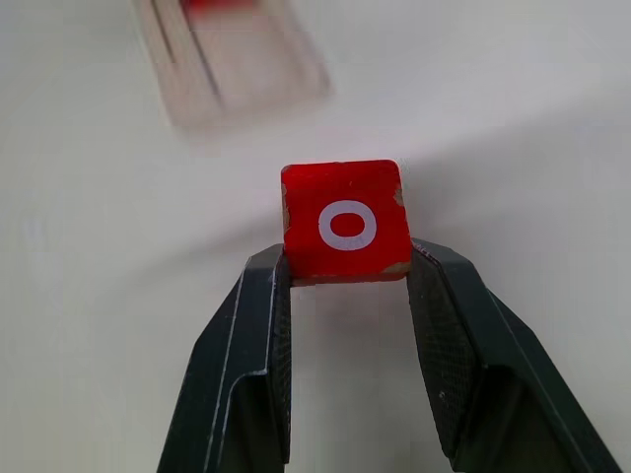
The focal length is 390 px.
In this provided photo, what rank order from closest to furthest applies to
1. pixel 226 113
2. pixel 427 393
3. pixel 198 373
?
pixel 198 373
pixel 427 393
pixel 226 113

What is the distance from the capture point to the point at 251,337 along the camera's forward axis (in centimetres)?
6.3

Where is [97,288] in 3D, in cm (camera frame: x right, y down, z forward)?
(-6.3, 1.5, 11.4)

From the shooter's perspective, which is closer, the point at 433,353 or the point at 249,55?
the point at 433,353

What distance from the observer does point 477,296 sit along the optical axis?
0.221 feet

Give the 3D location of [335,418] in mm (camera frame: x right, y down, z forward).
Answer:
(5, 35, 73)

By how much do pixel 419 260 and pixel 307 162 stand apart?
0.06 m

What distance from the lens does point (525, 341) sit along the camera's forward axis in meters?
0.06

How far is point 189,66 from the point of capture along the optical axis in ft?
0.49

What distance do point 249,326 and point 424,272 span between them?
0.04 metres

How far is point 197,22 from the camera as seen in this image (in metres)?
0.16

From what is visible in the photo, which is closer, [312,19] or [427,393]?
[427,393]

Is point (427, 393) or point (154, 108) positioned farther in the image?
point (154, 108)

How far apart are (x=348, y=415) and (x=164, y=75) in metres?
0.14

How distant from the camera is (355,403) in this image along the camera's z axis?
0.252ft

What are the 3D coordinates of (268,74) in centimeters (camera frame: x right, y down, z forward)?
(-1.6, -6.2, 14.9)

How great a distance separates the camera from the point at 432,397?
0.07m

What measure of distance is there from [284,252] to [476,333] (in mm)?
47

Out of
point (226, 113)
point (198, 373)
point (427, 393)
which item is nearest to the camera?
point (198, 373)

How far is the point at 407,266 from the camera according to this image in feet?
0.30

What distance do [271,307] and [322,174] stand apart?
0.149ft

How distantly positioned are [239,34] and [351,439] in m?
0.15

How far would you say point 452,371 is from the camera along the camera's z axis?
6.6cm
